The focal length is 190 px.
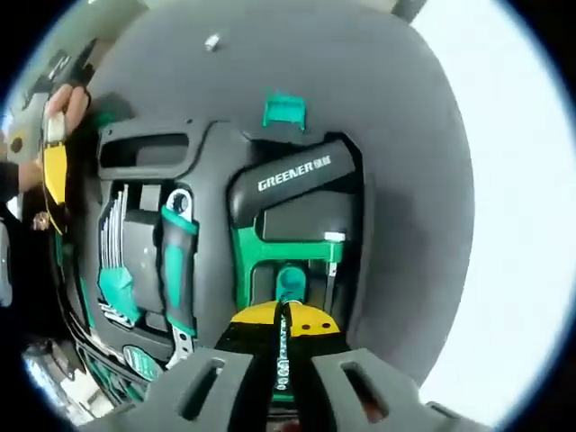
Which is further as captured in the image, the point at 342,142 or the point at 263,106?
the point at 263,106

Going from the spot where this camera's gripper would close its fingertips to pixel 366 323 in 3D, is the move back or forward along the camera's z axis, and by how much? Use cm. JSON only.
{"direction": "forward", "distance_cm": 2.8}

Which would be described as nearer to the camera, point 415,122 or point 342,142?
point 342,142

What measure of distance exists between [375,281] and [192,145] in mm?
193

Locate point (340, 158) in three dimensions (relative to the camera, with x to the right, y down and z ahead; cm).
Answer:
(3.8, -4.0, 12.7)

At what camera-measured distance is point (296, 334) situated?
0.07 metres

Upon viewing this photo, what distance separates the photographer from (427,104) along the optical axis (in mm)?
180

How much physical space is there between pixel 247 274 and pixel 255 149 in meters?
0.09

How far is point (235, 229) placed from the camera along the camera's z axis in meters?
0.12

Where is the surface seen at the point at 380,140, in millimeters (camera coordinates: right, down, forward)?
(97, -77, 168)

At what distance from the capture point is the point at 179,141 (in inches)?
4.84

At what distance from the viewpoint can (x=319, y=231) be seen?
12.9 centimetres

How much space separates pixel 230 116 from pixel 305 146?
0.09 metres

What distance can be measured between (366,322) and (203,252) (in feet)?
0.54

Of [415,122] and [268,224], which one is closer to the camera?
[268,224]

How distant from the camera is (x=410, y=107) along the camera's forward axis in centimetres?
17.6

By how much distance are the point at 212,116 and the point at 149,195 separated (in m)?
0.09

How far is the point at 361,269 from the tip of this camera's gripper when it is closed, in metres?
0.05

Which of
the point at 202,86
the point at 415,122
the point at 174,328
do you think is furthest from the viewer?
the point at 415,122

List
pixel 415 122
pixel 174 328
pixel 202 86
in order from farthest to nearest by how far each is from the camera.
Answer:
pixel 415 122
pixel 202 86
pixel 174 328

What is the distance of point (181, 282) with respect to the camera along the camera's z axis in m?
0.12

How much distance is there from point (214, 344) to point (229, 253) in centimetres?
7.9

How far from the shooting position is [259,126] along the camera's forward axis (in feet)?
0.40

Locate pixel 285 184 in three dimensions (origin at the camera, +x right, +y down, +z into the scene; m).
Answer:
(0.000, -0.021, 0.124)

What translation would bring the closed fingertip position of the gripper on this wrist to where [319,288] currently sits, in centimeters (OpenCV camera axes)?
(1.3, -0.2, 0.2)

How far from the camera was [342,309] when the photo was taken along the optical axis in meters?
0.13

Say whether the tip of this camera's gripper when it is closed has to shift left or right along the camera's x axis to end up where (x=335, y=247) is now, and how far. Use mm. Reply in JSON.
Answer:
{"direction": "right", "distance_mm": 23}
